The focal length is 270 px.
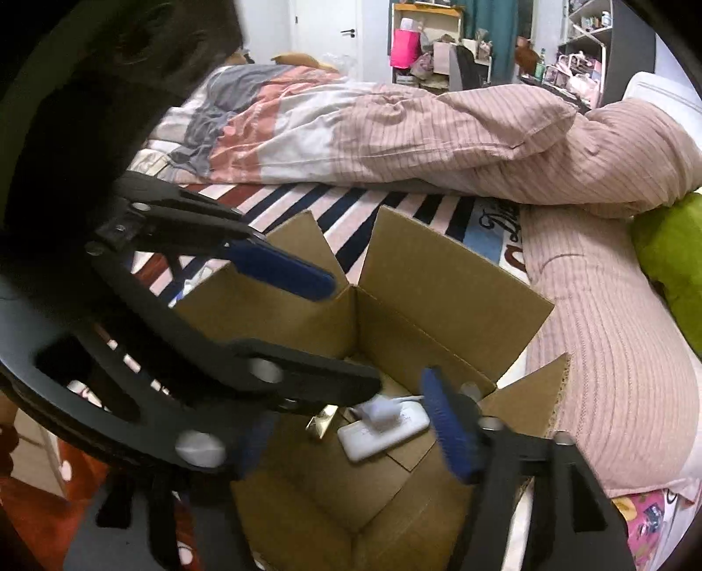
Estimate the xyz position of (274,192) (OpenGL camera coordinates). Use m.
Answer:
(-0.150, 0.213, -0.497)

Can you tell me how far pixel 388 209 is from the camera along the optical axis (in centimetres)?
17.0

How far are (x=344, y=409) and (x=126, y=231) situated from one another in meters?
0.23

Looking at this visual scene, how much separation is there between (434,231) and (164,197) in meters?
0.15

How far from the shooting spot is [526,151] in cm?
27.5

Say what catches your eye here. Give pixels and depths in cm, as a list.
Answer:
- white card-reader adapter (383, 410): 21.2 cm
- white flat power bank (386, 432): 21.8 cm
- gold stick (322, 424): 22.6 cm
- open cardboard box (447, 281): 16.1 cm

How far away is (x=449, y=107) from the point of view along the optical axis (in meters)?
0.36

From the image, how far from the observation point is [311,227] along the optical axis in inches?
7.32

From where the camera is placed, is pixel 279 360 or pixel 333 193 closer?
pixel 279 360

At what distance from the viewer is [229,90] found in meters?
0.52

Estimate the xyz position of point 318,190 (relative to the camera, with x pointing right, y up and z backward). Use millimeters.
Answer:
(-63, 213, -498)

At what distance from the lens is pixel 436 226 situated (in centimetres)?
42.6

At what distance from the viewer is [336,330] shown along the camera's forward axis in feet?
0.77

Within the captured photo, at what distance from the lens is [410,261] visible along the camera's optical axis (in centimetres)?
17.4

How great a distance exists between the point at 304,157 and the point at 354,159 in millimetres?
100

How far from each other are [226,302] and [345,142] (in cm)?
39.8

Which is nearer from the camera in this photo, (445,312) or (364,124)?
(445,312)

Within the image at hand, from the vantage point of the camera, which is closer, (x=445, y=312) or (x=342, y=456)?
(x=445, y=312)
